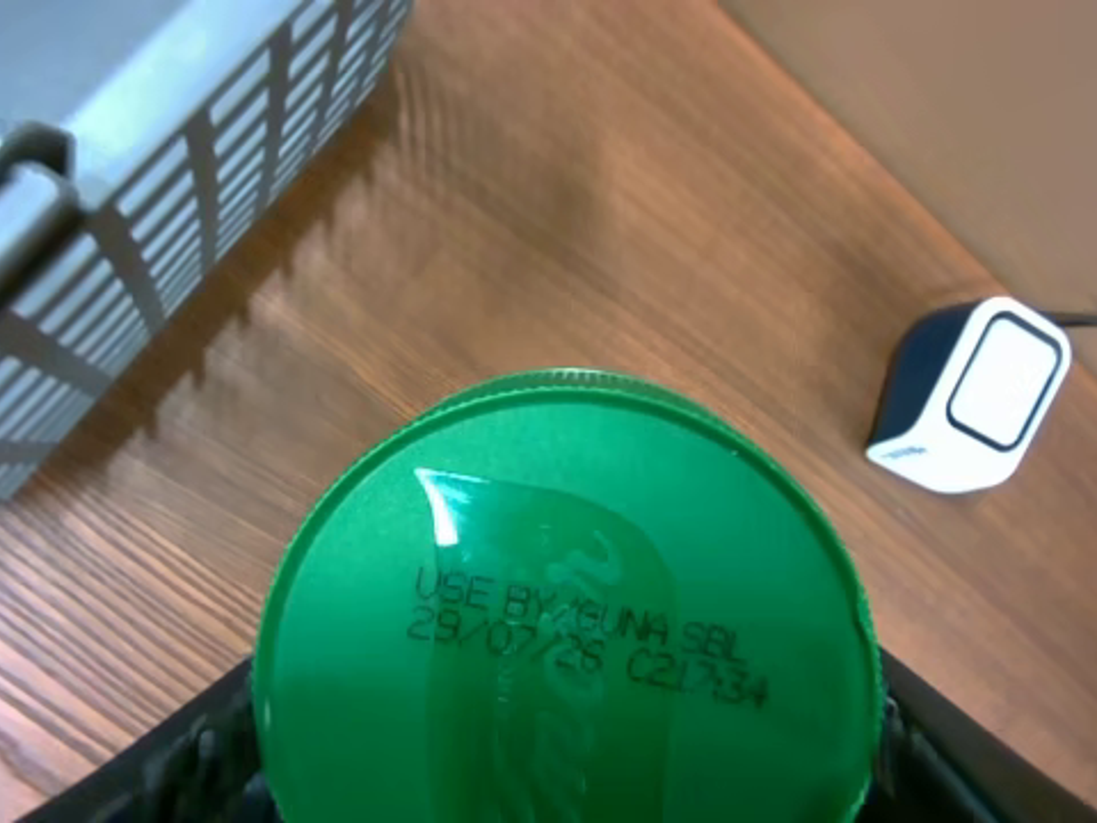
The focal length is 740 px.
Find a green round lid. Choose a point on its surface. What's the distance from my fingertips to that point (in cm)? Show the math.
Where the fingertips would meet: pixel (565, 676), depth ≈ 9.5 cm
Green round lid: pixel (567, 641), depth ≈ 7.5 cm
Ahead = object depth − fingertip depth = 7.5 − 9.5 = -2.0 cm
Right of the fingertips ≈ 0.0 cm
Down from the fingertips ≈ -1.1 cm
Total distance = √(ahead² + right² + down²) = √((-2.0)² + 0.0² + (-1.1)²) = 2.3 cm
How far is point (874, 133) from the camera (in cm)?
55.6
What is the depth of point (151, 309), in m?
0.300
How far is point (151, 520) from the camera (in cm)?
37.6
